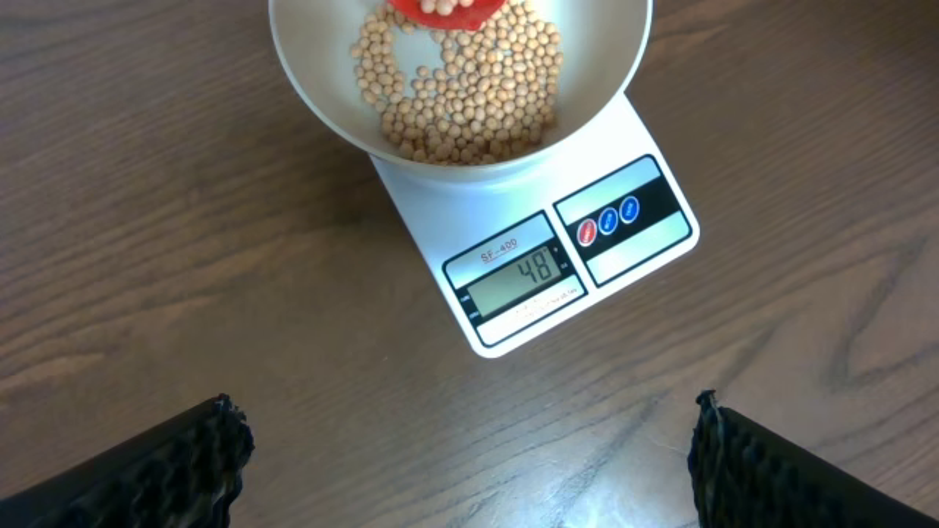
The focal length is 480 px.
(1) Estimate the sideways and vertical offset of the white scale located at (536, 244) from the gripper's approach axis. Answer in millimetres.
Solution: 36 millimeters to the right, then 37 millimeters down.
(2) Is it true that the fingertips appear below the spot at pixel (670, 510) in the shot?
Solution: No.
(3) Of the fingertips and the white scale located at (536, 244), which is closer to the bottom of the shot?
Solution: The fingertips.
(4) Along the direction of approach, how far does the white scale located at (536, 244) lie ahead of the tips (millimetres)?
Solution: 180 millimeters.
